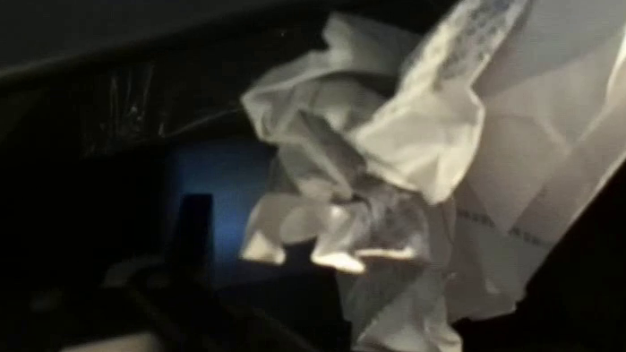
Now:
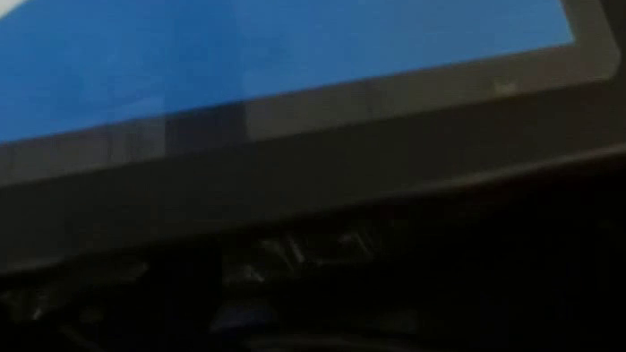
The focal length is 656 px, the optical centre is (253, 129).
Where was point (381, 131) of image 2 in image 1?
out of view
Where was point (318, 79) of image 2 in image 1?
out of view
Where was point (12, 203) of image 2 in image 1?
out of view
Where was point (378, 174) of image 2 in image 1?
out of view
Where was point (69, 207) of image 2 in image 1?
out of view
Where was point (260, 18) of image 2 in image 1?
out of view
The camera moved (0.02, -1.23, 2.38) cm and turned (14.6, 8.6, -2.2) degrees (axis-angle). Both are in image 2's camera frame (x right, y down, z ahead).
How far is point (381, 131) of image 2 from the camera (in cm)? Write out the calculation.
In image 1: out of view, so can't triangulate
Estimated depth ≈ 11.7 cm
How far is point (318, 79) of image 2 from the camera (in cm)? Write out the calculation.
In image 1: out of view, so can't triangulate
Estimated depth ≈ 11.9 cm
